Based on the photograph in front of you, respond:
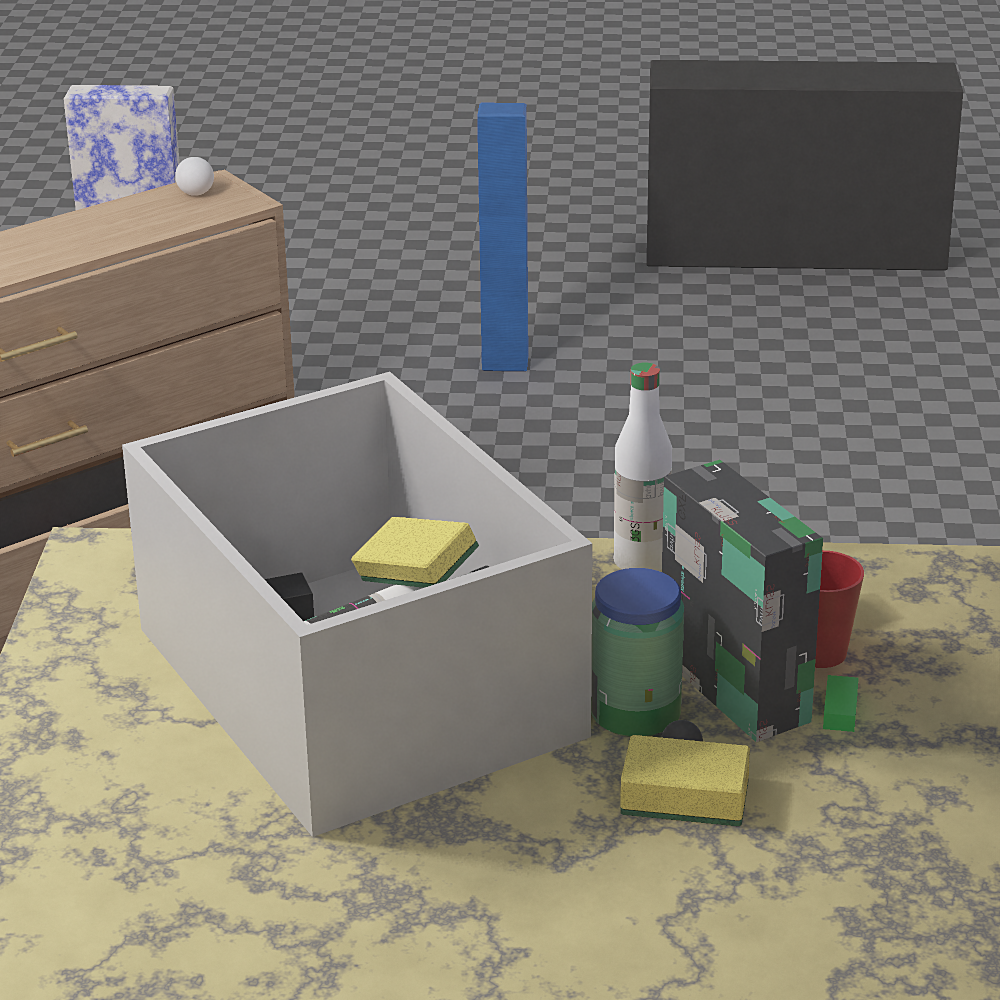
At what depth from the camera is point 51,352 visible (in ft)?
11.358

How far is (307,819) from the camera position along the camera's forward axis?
88.82 inches

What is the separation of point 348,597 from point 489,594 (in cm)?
39.3

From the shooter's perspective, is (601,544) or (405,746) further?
(601,544)

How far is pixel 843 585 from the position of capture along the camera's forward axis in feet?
8.165

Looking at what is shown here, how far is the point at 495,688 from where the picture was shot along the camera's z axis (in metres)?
2.291

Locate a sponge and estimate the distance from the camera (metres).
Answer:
(415,552), 2.333 metres

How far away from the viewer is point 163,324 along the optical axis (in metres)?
3.557

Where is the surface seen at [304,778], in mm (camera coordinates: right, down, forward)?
(-177, 252, 2233)

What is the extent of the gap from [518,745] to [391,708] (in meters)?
0.161

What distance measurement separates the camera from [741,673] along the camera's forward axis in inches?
92.99

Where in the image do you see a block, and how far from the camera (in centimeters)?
[840,703], 239.5 centimeters

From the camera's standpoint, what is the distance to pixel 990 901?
216.7 centimetres

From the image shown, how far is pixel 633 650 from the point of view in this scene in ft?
7.626

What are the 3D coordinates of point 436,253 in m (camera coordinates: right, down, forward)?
(-0.136, -0.527, 5.265)

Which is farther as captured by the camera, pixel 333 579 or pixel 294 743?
pixel 333 579

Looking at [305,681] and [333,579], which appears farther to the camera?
[333,579]

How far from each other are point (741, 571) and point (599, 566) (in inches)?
14.19

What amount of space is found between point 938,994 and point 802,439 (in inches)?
100.16
